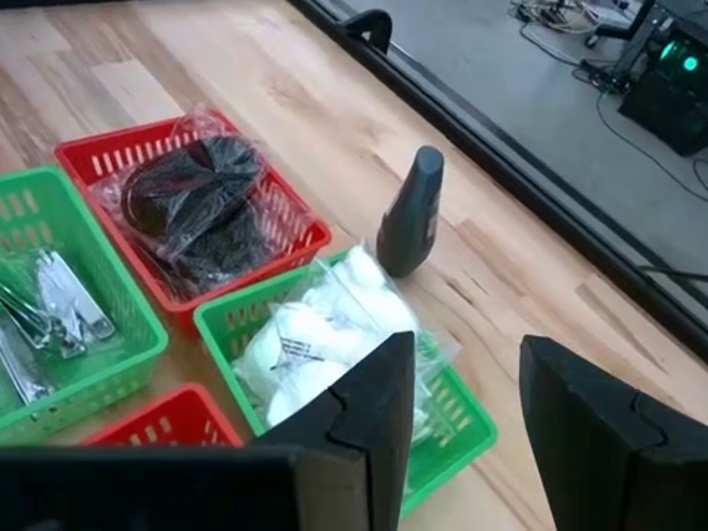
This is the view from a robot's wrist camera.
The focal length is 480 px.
Q1. Determine the left-right offset of the red basket seen at (95, 155) from the fingertips.
A1. left 23.1 centimetres

Q2. on the wrist cam picture how far up or down is the red basket seen at (95, 155) from where the fingers aim
A2. up 1.4 centimetres

